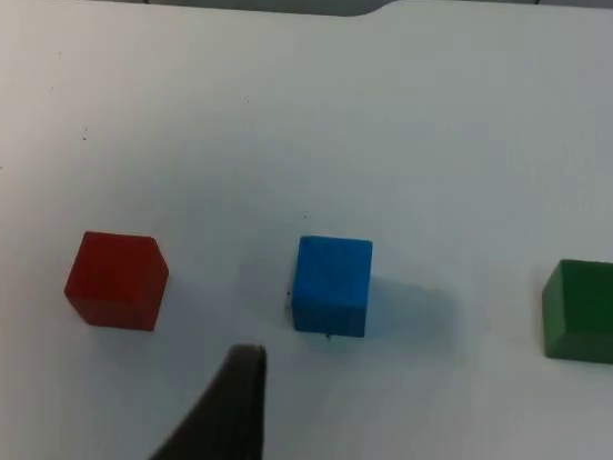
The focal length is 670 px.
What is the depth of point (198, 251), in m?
0.512
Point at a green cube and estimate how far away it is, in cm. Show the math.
Position in the image: (593, 299)
Edge pixels: (591, 362), (600, 262)
Size in pixels = sqrt((600 - 591)^2 + (362 - 262)^2) = 100 px
Physical size: about 6.6 cm
Distance from the camera = focal length * physical size / size in pixels = 670 * 6.6 / 100 = 44.2 cm
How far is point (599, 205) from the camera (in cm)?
51.2
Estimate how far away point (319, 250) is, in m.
0.447
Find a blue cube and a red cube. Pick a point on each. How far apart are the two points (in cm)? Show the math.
Blue cube: at (331, 285), depth: about 43.3 cm
Red cube: at (117, 282), depth: about 44.4 cm
Difference in the image plane: about 14.0 cm
Depth difference = 44.4 - 43.3 = 1.1 cm
Total distance = sqrt(difference in the image plane^2 + depth difference^2) = sqrt(14.0^2 + 1.1^2) = 14.0 cm
